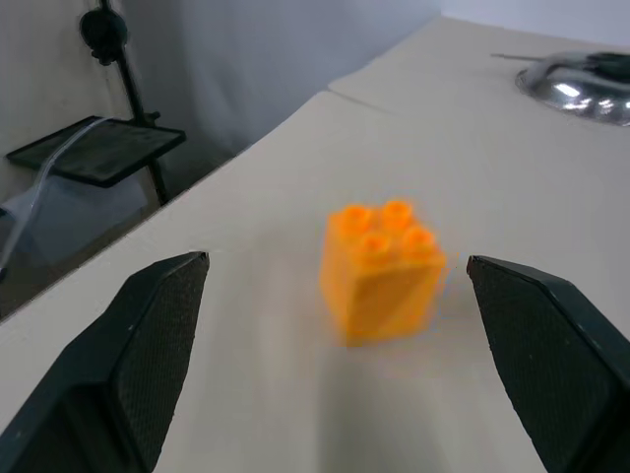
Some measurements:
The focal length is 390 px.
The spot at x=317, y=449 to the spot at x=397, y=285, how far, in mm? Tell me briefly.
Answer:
The spot at x=397, y=285 lies at a distance from the spot at x=317, y=449 of about 61 mm.
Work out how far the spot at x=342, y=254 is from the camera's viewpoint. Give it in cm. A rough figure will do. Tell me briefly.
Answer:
The z-distance from the camera to the spot at x=342, y=254 is 15 cm.
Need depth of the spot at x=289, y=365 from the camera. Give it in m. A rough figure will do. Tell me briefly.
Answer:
The camera sees the spot at x=289, y=365 at a depth of 0.14 m.
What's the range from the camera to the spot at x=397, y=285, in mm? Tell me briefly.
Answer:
In this image, the depth of the spot at x=397, y=285 is roughly 141 mm.
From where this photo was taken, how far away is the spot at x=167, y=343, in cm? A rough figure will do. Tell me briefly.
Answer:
The camera sees the spot at x=167, y=343 at a depth of 7 cm.
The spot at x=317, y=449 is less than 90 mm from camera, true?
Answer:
No.
